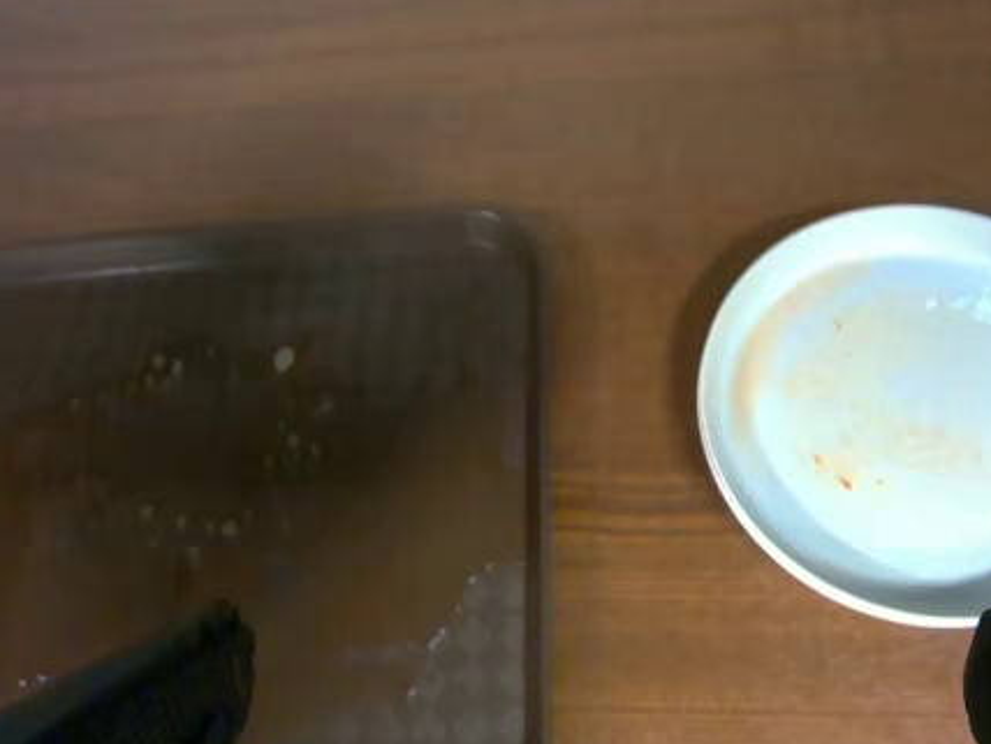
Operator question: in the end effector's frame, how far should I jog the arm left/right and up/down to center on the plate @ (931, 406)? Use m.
To line the gripper up with the plate @ (931, 406) in its own frame, it should move 0.144 m right and 0.083 m down.
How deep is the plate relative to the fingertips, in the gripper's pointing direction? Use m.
The fingertips would draw even with the plate after a forward move of 0.225 m.
